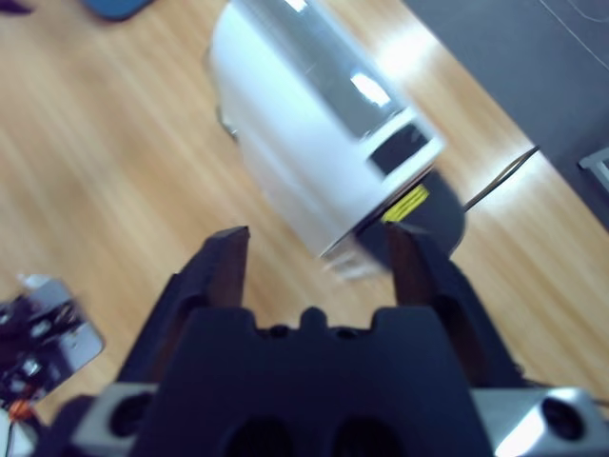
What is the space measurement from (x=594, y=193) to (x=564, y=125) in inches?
15.51

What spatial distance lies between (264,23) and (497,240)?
43.5 centimetres

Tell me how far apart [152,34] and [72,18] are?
0.436ft

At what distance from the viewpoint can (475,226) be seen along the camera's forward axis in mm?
445

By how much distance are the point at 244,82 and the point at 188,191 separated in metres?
0.213

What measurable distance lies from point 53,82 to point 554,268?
0.819m

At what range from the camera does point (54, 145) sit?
1.258ft

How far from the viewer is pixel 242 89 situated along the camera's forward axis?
0.233m

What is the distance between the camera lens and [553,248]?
17.95 inches

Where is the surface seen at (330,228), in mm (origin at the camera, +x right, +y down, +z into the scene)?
(17, -13, 261)

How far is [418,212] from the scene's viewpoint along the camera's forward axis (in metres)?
0.251

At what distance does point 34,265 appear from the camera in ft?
1.158

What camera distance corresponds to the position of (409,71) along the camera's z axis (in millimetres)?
483

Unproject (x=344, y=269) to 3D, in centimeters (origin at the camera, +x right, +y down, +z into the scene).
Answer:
(4.3, 3.7, 37.3)

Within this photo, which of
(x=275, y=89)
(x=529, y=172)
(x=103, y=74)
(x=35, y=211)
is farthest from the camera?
(x=529, y=172)

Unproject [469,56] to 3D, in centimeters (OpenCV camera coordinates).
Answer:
(83.8, -98.8, 148.9)

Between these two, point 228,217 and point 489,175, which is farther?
point 489,175

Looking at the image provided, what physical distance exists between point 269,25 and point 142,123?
28.9cm

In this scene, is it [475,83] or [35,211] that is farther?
[475,83]

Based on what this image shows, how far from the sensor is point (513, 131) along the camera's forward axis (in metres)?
0.487

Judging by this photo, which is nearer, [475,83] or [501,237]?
[501,237]

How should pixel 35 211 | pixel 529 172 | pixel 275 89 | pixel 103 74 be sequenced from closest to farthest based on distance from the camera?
pixel 275 89 → pixel 35 211 → pixel 103 74 → pixel 529 172

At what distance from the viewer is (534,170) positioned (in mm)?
478
